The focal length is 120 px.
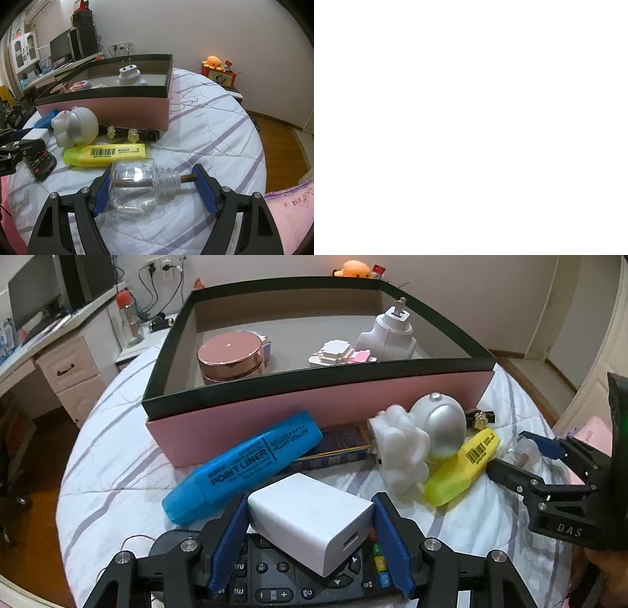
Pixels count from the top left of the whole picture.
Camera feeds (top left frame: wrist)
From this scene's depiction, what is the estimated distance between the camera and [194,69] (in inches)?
43.07

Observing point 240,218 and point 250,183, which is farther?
point 250,183

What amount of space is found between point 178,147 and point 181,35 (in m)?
1.231

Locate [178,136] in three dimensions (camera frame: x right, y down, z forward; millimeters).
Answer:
(29, 2, 142)

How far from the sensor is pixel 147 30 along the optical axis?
863 mm

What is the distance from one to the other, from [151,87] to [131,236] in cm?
13.8

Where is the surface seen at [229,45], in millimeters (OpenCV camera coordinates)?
(759, -893, 799)

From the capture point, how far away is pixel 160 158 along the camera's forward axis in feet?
0.399

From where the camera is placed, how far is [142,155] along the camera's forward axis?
0.116 meters

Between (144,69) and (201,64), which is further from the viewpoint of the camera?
(201,64)

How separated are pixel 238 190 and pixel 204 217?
4.4 centimetres

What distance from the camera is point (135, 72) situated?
0.176 metres

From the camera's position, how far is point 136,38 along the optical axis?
0.939 m

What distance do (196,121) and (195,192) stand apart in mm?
97

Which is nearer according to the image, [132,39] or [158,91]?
[158,91]

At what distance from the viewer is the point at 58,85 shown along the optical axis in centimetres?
18.4

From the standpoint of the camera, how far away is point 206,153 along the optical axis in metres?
0.122
